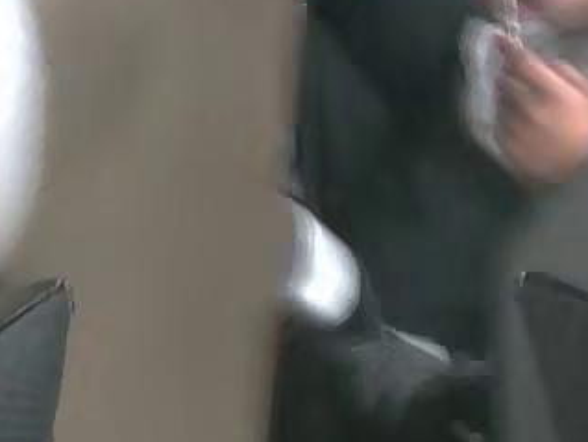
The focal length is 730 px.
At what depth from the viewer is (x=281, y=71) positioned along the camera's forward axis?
0.890 feet

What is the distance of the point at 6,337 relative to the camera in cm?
7.6

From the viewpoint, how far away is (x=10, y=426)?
2.92 inches

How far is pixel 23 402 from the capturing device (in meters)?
0.079

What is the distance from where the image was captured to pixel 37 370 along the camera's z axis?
86 millimetres

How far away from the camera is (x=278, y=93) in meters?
0.262

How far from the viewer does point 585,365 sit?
0.089 m
